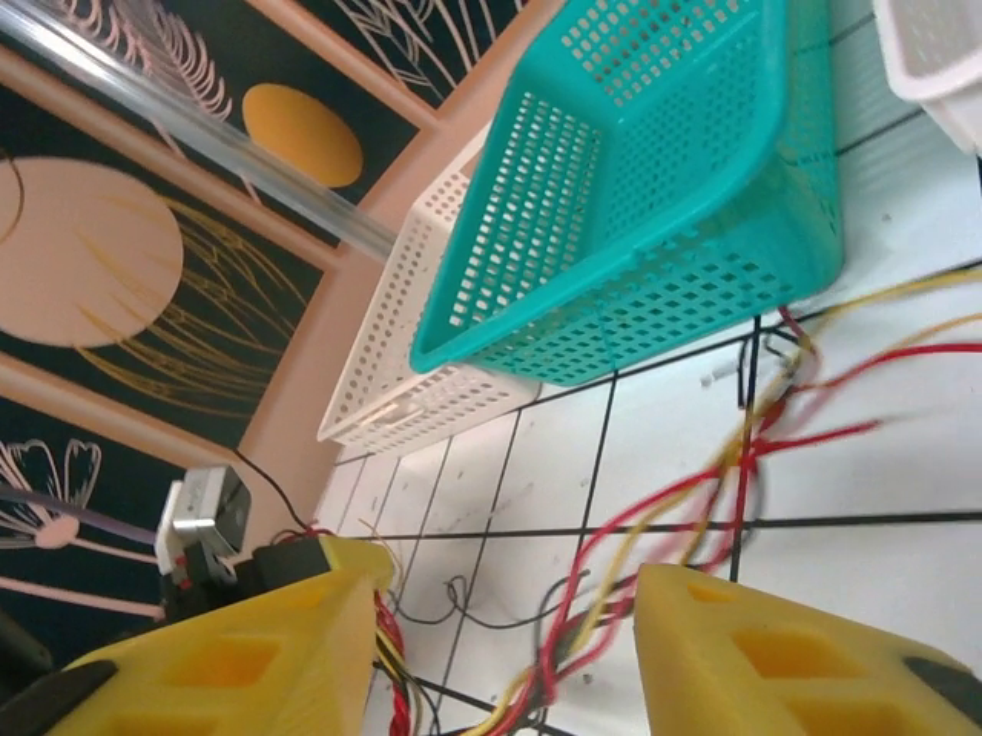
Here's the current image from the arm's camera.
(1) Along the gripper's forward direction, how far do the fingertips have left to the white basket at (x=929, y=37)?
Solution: Around 17.3 centimeters
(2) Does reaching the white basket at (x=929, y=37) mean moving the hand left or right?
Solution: Right
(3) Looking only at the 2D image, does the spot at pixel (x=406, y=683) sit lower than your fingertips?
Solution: Yes
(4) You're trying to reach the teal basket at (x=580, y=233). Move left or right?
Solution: Right
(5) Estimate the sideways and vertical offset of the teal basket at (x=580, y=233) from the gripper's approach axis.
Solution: 6.8 centimeters right, 4.3 centimeters down
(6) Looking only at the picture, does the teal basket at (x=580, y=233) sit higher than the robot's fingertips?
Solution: Yes
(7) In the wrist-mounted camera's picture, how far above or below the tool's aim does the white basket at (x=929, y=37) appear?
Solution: 8.4 centimeters up
